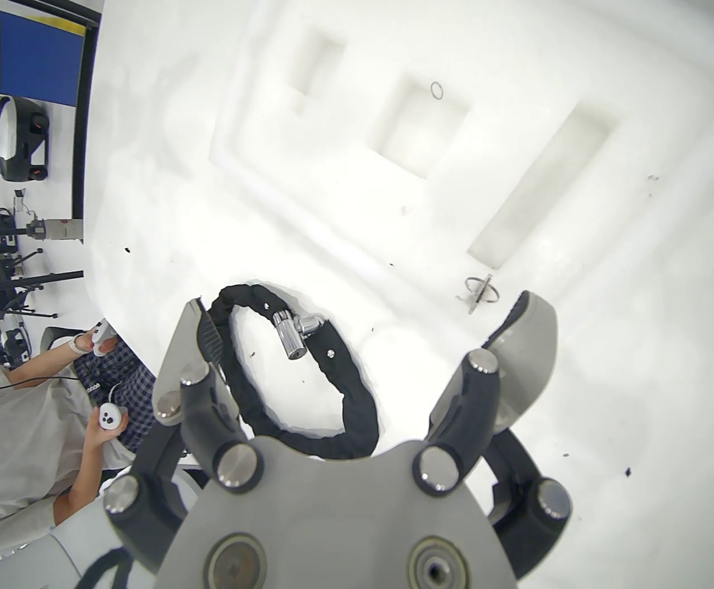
Distance of the surface at <414, 212> from the lens in m? A rough figure will do. approximately 0.18 metres
Find the distance between the small metal key near <479, 290> and the camera. (in m) A rough figure will do. approximately 0.16 metres
If I'm looking through this camera, how far away is the surface at <416, 23> in m? A rough figure will do. approximately 0.15 metres
please estimate depth for the white foam block near <334, 166>
(in m) A rough figure will do. approximately 0.20 metres
Give the 3D distance separating the surface at <254, 66> and the silver cylinder near <293, 335>. (in m) A rough figure will do. approximately 0.23 metres
Assess if the surface at <408, 204> is at a larger distance from the camera than the silver cylinder near <293, 335>. no
